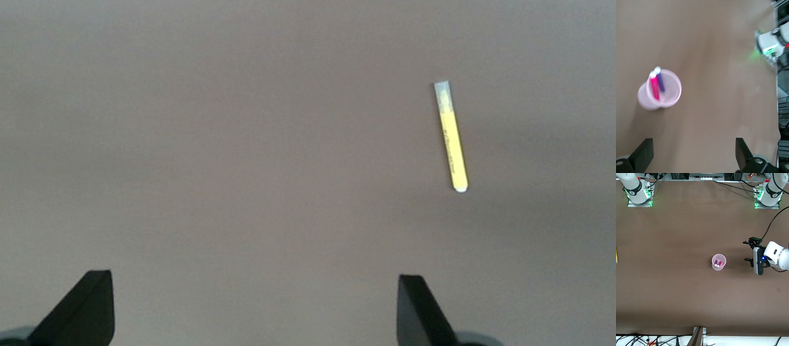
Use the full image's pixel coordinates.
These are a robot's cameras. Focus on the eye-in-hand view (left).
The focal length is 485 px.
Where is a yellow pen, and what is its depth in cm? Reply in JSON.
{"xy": [452, 140], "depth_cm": 55.4}
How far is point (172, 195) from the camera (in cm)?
60.7
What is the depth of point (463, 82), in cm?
54.1
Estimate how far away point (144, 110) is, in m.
0.59
